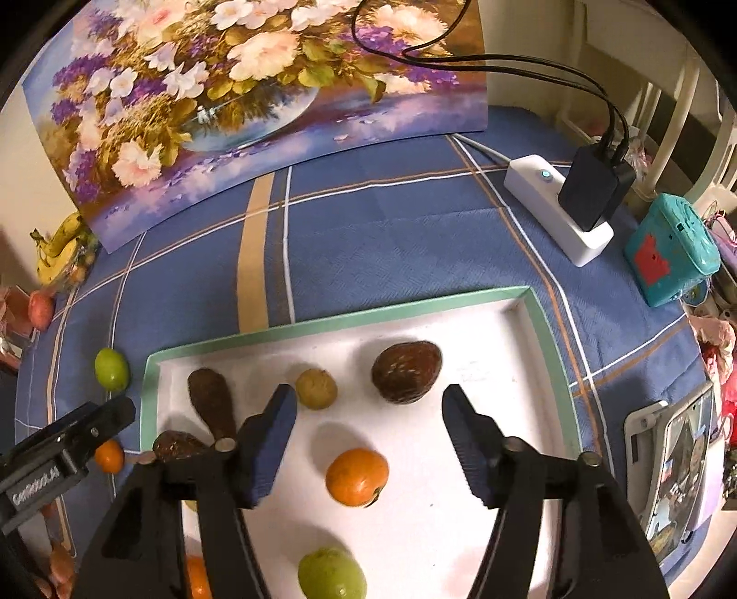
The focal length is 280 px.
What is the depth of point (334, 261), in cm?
21.1
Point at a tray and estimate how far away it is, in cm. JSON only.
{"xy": [548, 341], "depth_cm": 14.3}
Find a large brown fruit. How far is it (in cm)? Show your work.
Location: (406, 371)
Edge pixels: (371, 376), (440, 370)
Size in the image = √((440 - 371)² + (376 - 370)²) = 69 px
True size ≈ 3.8 cm
Depth = focal length × true size / size in the image = 280 × 3.8 / 69 = 15.4 cm
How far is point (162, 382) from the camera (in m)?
0.182
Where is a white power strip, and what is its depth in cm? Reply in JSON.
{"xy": [535, 189], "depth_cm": 19.6}
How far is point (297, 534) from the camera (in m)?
0.136
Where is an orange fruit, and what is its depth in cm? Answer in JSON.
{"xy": [357, 477], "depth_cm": 12.2}
